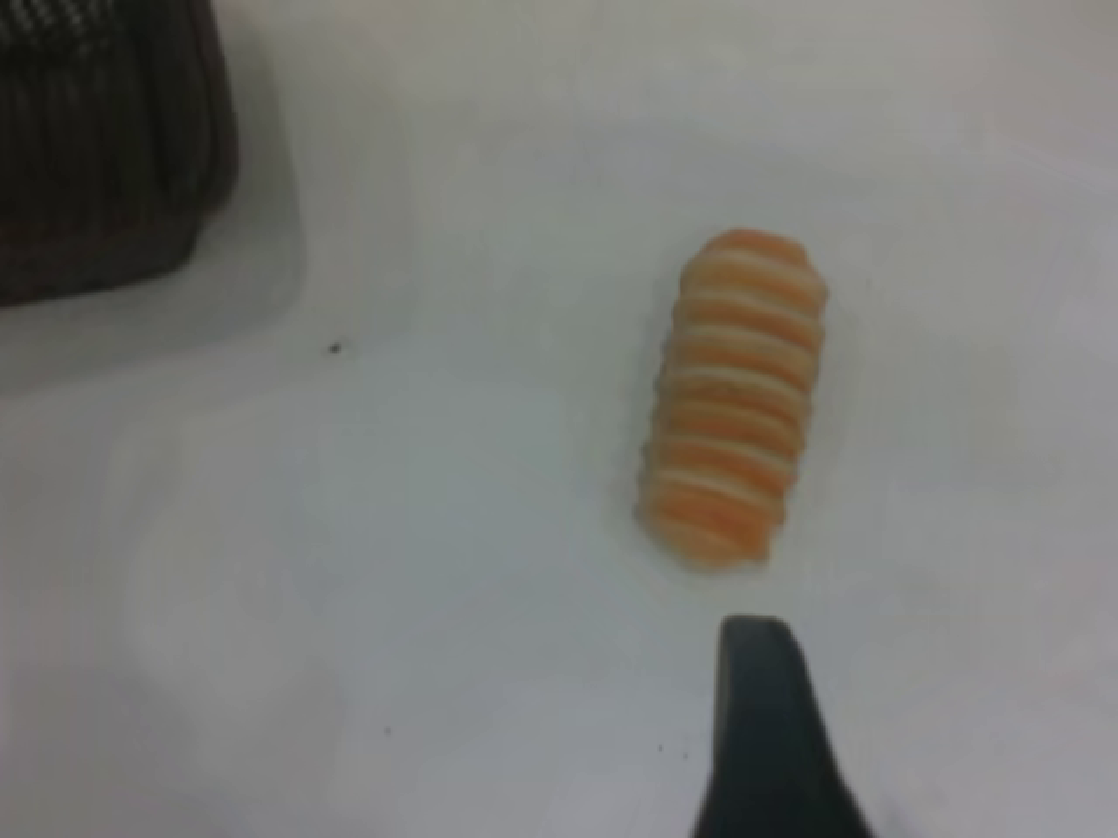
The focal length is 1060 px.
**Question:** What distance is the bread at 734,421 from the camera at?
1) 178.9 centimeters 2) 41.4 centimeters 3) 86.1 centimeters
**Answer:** 2

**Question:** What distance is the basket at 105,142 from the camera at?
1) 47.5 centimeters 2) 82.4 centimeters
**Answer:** 1

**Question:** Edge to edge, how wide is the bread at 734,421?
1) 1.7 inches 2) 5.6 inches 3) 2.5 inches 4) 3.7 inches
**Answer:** 3

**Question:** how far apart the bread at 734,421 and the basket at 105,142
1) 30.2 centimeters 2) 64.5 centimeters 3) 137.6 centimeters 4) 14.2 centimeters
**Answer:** 1

